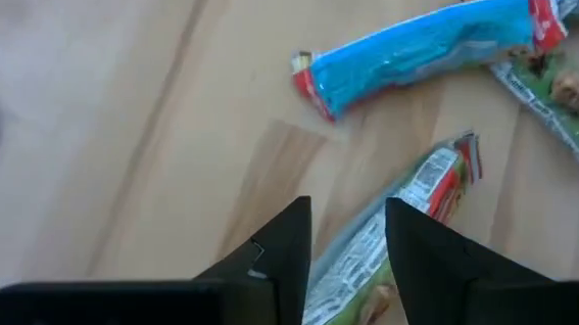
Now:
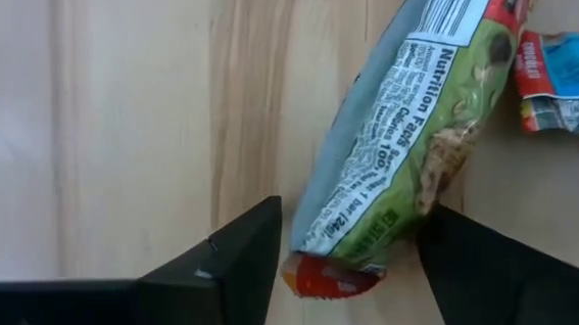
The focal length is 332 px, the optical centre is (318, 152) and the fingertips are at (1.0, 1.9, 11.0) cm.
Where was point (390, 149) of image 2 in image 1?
[347, 287]
